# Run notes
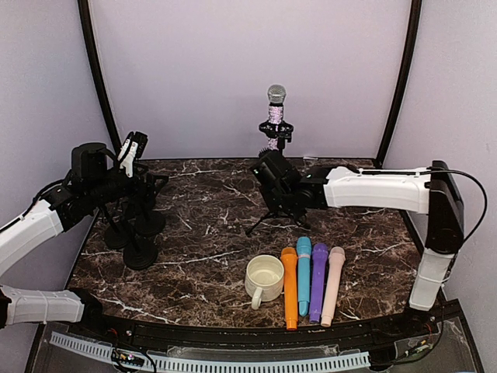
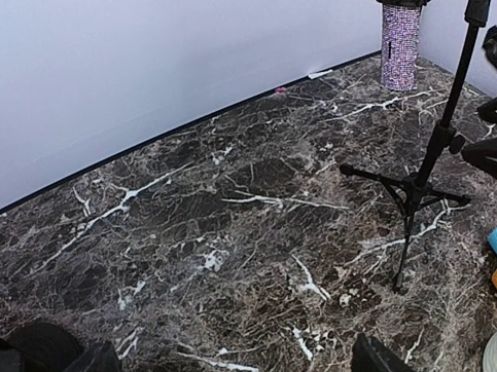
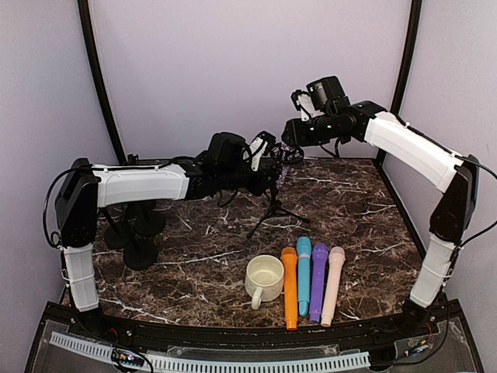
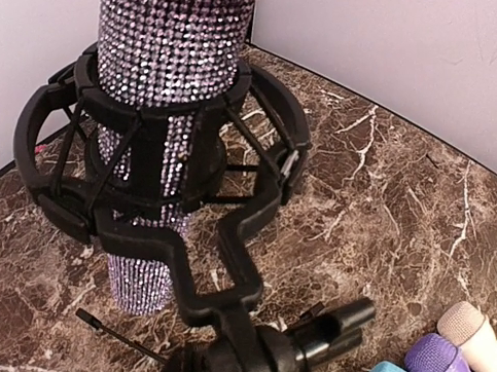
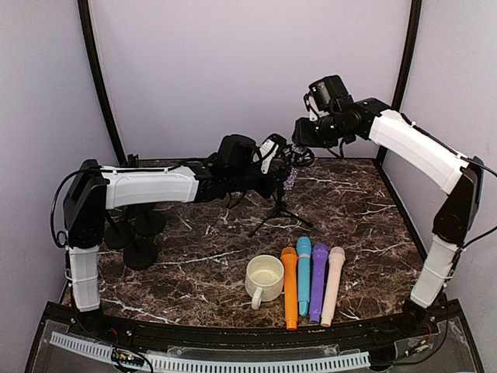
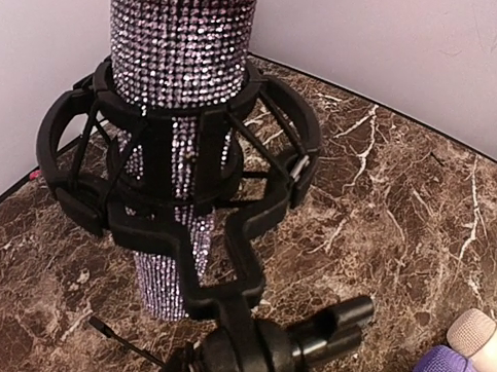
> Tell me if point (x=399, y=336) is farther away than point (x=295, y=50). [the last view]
Nope.
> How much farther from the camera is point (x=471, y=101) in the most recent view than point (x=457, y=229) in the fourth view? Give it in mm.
95
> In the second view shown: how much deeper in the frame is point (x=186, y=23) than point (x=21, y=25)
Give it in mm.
142
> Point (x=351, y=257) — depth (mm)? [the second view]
409
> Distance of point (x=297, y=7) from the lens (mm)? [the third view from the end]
589
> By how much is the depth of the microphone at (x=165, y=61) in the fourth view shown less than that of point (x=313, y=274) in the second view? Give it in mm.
317
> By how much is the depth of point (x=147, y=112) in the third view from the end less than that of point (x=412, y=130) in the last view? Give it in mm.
389
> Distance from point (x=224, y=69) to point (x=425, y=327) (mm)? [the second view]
499
